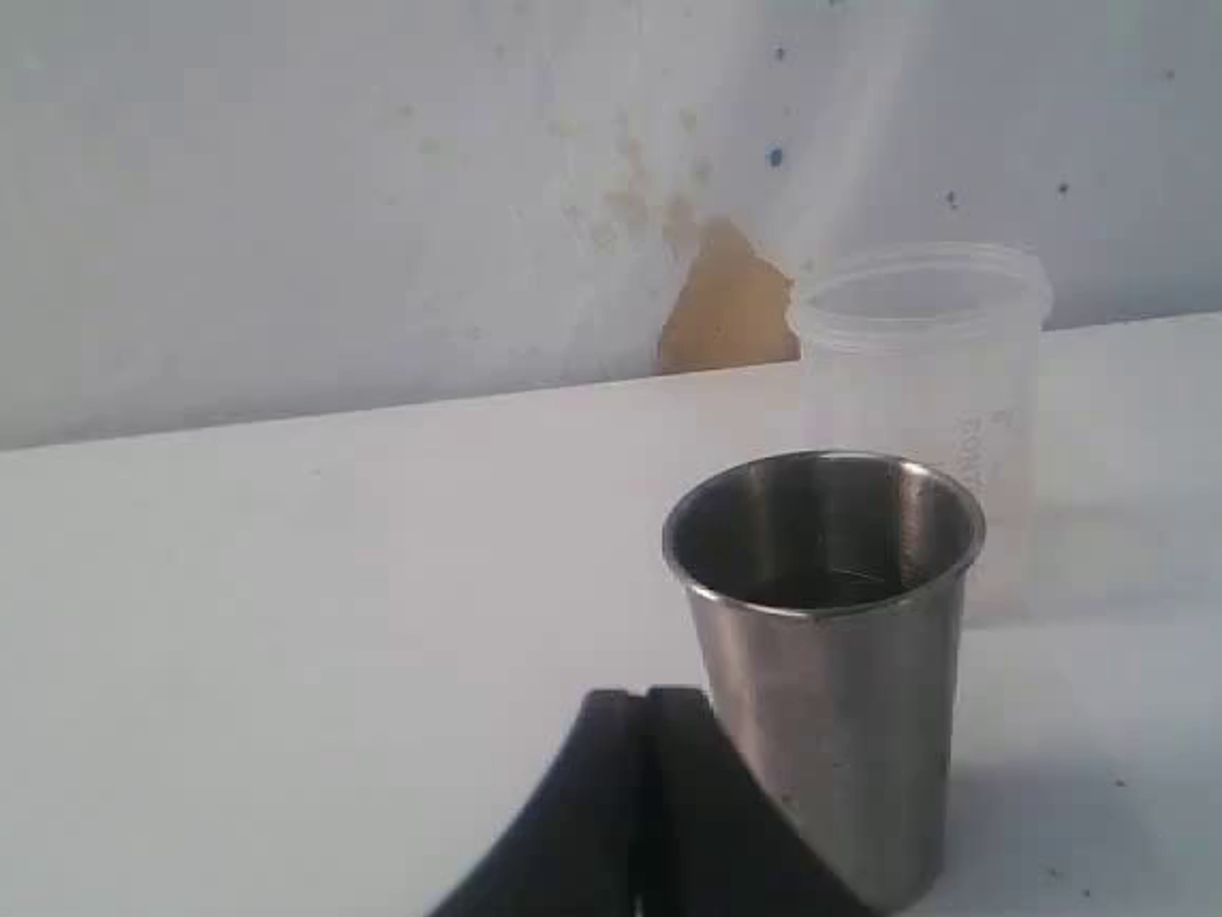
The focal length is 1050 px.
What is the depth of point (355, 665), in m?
0.49
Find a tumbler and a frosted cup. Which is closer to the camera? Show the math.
Tumbler: at (829, 653), depth ≈ 26.9 cm
Frosted cup: at (930, 409), depth ≈ 40.7 cm
Compare the depths: 26.9 < 40.7
Closer to the camera: tumbler
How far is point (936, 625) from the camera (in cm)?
27.4
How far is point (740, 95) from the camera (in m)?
0.67
